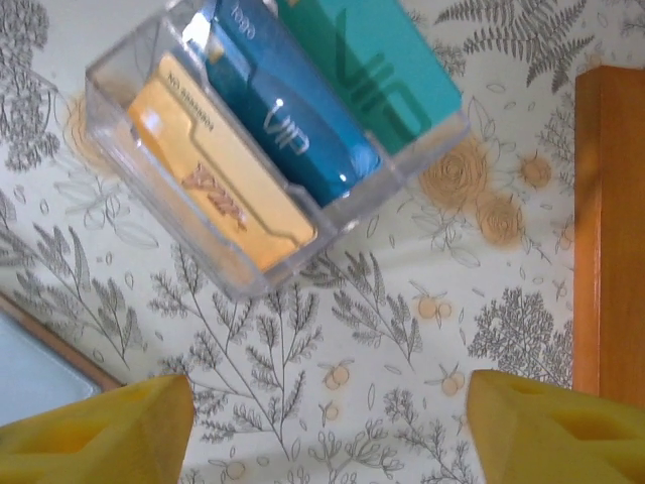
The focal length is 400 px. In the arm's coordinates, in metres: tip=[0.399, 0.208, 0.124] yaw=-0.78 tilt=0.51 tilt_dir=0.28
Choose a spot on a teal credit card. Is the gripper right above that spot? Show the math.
Teal credit card: pixel (366, 45)
Where the gripper would land: (270, 315)
Offset right in the image ≈ 0.031 m
Offset up in the image ≈ 0.109 m
Image right, in the arm's axes = (cos(yaw), sin(yaw)) = (cos(-0.78), sin(-0.78)) = (0.711, -0.703)
Image up, in the arm's axes = (-sin(yaw), cos(yaw)) = (0.703, 0.711)
Move = offset right × image right + offset up × image up = 0.031 × (0.711, -0.703) + 0.109 × (0.703, 0.711) = (0.099, 0.056) m
Target = tip + move = (0.399, 0.208) + (0.099, 0.056) = (0.498, 0.264) m
Length of the move = √(0.099² + 0.056²) = 0.114 m
Lined up (within 0.02 m)? 0.114 ≥ 0.02, so no
